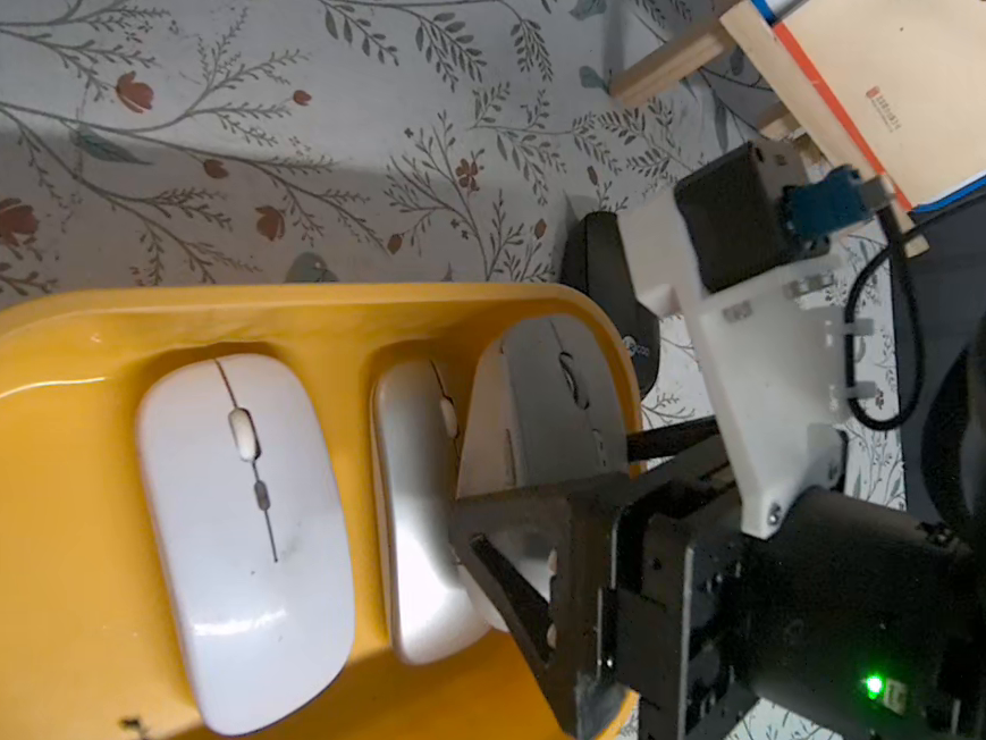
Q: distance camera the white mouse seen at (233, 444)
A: 22.9 cm
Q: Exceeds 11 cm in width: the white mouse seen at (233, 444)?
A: no
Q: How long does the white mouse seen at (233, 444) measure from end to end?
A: 10.7 cm
